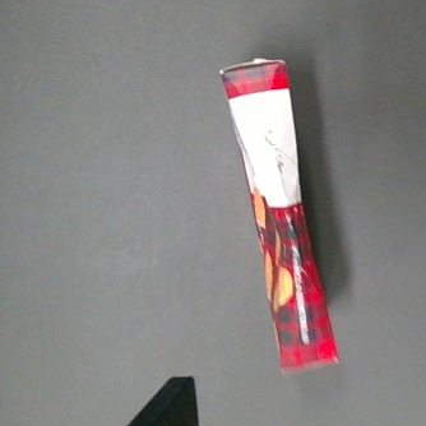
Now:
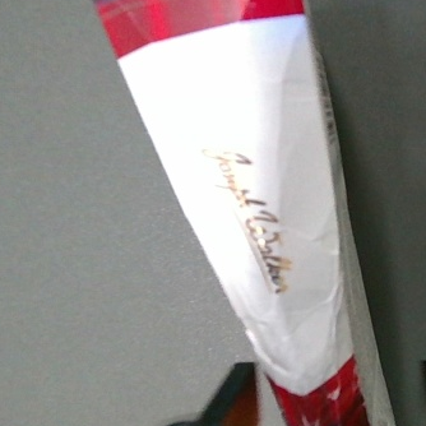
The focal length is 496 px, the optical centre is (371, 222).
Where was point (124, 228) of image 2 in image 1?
[178, 175]
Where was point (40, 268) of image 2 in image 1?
[131, 195]
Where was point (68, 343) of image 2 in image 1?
[142, 237]
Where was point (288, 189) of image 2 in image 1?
[282, 140]
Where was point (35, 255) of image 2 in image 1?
[129, 188]
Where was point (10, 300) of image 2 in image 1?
[113, 213]
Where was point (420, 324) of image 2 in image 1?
[328, 227]
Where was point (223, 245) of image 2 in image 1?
[261, 158]
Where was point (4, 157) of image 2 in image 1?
[117, 137]
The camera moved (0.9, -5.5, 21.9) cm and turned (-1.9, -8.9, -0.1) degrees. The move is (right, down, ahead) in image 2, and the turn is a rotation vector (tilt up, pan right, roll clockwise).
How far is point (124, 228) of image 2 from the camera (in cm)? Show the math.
Same point in image 1: (178, 175)
Lens distortion: small
Without the rotation = (178, 175) rotated by (1.9, 8.9, 0.1) degrees = (262, 161)
Parallax in x = 262 - 124 = 138 px
Pixels from centre = 262 - 371 = -109 px
Depth = (focal length * move right - pixels from centre * move ahead) / parallax = (496 * 0.9 - (-109) * 21.9) / 138 = (446.4 - (-2387.1)) / 138 = 2833.5 / 138 = 20.5 cm
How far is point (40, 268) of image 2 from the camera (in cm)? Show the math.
Same point in image 1: (131, 195)
Lens distortion: small
Without the rotation = (131, 195) rotated by (1.9, 8.9, 0.1) degrees = (220, 180)
Parallax in x = 220 - 40 = 180 px
Pixels from centre = 220 - 371 = -151 px
Depth = (focal length * move right - pixels from centre * move ahead) / parallax = (496 * 0.9 - (-151) * 21.9) / 180 = (446.4 - (-3306.9)) / 180 = 3753.3 / 180 = 20.9 cm
